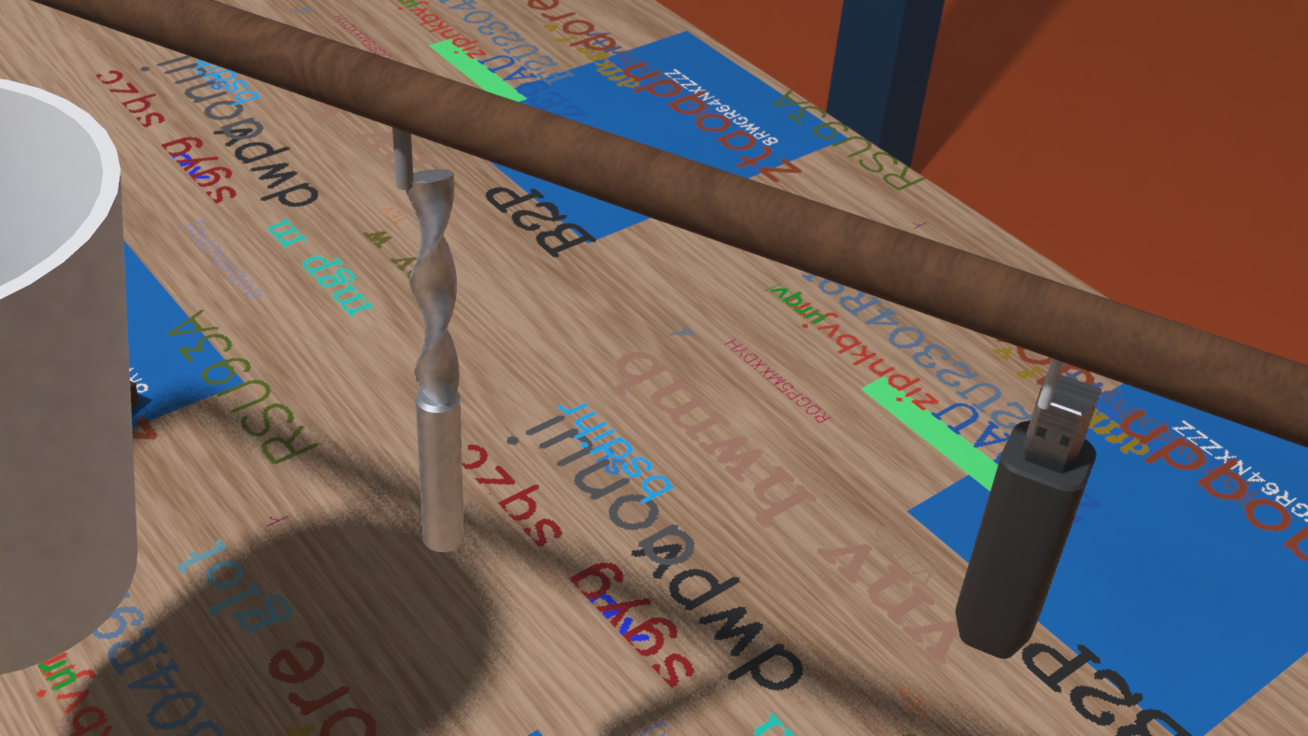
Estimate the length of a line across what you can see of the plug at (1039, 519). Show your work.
Actual size ≈ 1.3 cm
Edge pixels: (987, 501), (1069, 530)
Apparent size = √((1069 − 987)² + (530 − 501)²) = 87 px
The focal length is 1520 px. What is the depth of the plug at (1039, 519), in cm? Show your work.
Distance from the camera = focal length × actual size / apparent size = 1520 × 1.3 / 87 = 22.7 cm
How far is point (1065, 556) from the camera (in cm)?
46.1
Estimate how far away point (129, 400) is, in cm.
30.8
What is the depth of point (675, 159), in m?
0.225
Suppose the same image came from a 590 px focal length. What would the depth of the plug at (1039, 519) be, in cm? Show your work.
Distance from the camera = focal length × actual size / apparent size = 590 × 1.3 / 87 = 8.8 cm
